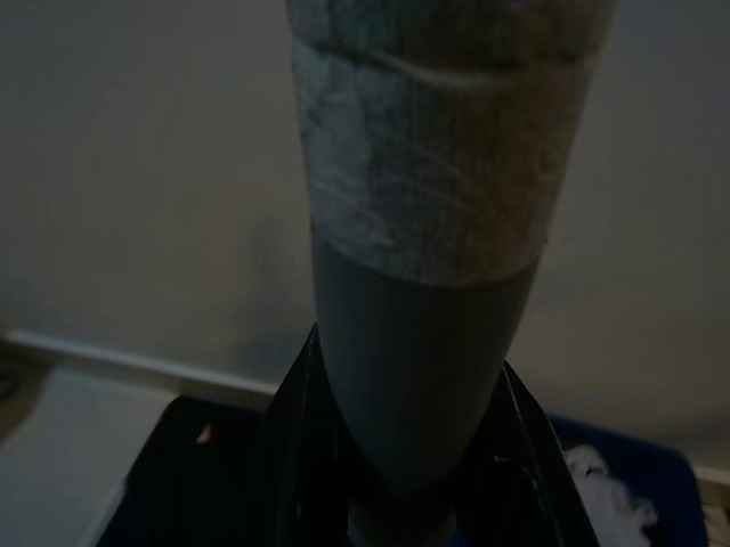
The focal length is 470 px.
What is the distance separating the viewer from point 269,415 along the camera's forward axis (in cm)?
6.7

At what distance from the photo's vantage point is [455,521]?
78 millimetres

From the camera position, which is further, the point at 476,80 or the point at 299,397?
the point at 299,397

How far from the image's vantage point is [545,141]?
52 mm

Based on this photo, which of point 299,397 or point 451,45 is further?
point 299,397

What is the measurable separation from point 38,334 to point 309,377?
39.40 inches

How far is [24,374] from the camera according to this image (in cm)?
84.3

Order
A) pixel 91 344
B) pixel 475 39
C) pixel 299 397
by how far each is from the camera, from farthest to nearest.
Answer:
pixel 91 344 → pixel 299 397 → pixel 475 39

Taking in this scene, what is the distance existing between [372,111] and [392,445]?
0.04 m

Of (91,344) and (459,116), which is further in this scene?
(91,344)

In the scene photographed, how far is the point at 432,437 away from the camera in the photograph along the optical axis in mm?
62

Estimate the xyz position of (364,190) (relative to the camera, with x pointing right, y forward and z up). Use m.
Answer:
(-0.001, 0.053, 0.009)

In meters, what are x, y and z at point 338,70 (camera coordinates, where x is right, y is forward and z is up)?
(-0.003, 0.048, 0.021)

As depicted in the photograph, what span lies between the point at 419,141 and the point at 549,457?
4.7 centimetres

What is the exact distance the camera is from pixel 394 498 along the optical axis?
68mm

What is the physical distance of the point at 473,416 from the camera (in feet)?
0.21

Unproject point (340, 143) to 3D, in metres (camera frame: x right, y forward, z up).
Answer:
(-0.003, 0.052, 0.014)

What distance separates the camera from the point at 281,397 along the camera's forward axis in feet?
0.23

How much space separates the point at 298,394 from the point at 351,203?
0.099 ft

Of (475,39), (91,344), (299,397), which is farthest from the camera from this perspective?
(91,344)

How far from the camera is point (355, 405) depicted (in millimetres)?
61

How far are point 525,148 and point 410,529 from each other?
5.9 centimetres

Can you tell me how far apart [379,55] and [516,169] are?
0.02 m
